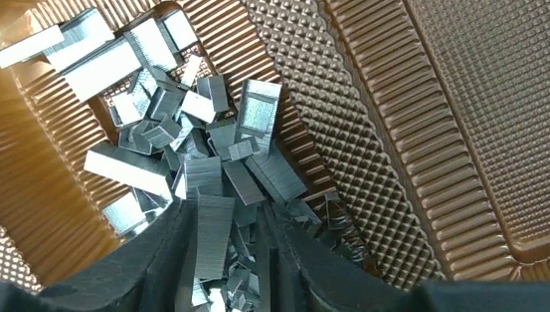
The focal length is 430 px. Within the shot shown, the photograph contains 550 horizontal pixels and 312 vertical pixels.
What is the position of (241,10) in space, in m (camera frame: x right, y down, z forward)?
(-0.011, -0.048, 0.142)

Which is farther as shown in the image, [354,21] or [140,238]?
[354,21]

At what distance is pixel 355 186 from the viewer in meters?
0.115

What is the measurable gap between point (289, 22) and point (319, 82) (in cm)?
1.6

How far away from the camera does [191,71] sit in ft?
0.502

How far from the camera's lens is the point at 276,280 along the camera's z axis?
0.091m

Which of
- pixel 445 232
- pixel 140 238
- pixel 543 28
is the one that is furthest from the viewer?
pixel 445 232

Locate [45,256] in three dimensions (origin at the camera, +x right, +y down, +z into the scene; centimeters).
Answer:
(-7.5, 3.3, 13.5)

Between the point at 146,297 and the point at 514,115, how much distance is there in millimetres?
132

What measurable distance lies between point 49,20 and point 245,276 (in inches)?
4.56

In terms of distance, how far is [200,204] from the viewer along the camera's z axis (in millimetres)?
147

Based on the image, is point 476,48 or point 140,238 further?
point 476,48

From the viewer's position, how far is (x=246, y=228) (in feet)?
0.499

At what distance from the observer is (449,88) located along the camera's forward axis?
147 millimetres

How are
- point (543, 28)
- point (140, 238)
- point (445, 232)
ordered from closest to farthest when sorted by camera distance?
1. point (140, 238)
2. point (543, 28)
3. point (445, 232)

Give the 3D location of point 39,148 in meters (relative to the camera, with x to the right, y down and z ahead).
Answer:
(-0.086, -0.003, 0.149)

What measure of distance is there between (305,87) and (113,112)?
8.5 centimetres

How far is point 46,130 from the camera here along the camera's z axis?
0.507 feet

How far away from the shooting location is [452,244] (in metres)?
0.162

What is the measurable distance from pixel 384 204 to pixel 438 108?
2.00 inches

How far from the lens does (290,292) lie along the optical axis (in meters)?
0.073

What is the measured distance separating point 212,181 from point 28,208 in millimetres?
62
